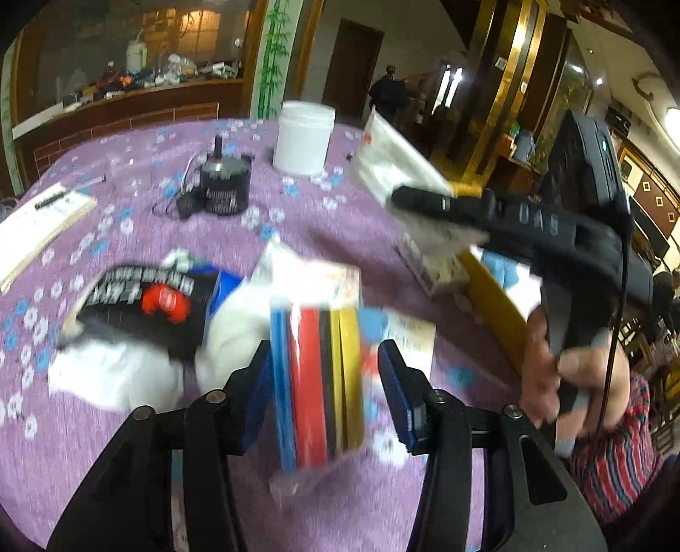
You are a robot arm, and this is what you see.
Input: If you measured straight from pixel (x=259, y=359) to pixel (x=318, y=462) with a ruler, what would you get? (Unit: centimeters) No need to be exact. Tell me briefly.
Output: Straight-line distance, pixel (x=259, y=359) to pixel (x=318, y=462): 5 cm.
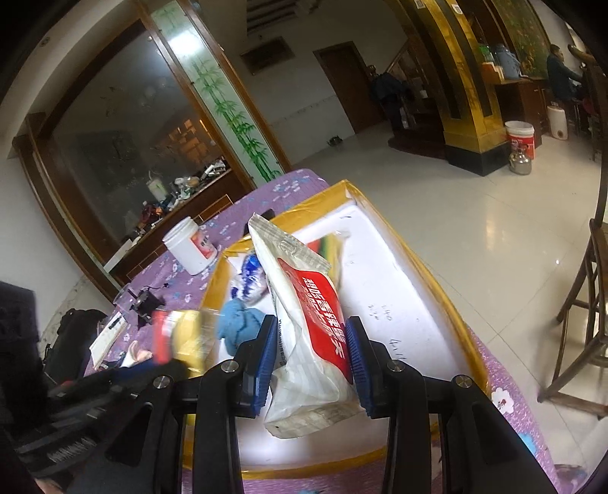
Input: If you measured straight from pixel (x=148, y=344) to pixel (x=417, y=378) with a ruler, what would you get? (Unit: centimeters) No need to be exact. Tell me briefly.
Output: Straight-line distance, pixel (x=148, y=344) to pixel (x=417, y=378): 45 cm.
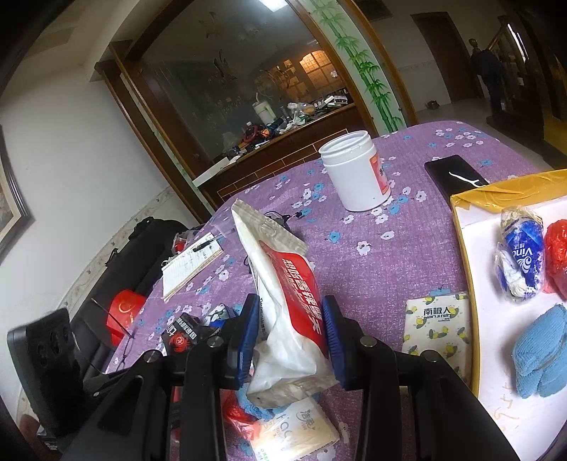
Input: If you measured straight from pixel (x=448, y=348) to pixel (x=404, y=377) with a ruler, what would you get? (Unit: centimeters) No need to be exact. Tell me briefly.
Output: Straight-line distance, pixel (x=448, y=348) to pixel (x=404, y=377): 7 cm.
